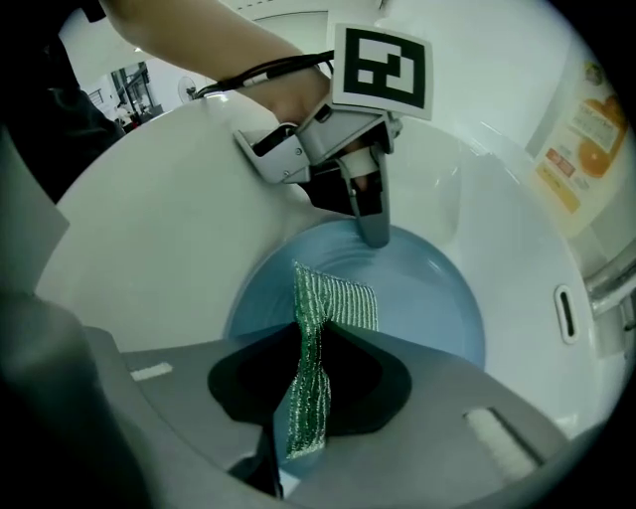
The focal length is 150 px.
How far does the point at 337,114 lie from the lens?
0.068 m

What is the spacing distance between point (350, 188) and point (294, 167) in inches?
1.92

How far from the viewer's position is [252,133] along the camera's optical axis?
0.372 ft

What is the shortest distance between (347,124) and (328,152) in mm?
20

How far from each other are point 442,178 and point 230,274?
344mm

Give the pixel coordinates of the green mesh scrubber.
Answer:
(333, 297)

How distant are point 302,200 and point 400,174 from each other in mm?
185

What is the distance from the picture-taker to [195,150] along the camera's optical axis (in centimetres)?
7.7

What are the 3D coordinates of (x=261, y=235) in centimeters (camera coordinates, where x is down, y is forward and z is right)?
(-1.6, 13.9, -5.4)

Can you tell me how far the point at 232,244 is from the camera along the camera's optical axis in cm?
11.2

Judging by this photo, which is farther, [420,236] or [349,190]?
[420,236]

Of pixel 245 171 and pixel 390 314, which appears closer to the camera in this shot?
pixel 245 171

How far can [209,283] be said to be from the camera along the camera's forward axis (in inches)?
3.72

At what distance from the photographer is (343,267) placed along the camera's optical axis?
0.505 feet

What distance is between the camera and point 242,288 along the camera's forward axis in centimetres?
11.9

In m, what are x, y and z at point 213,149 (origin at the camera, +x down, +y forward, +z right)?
(-0.080, 0.089, -0.081)

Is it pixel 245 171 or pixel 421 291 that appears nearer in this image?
pixel 245 171

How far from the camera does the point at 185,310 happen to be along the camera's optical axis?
0.256 feet
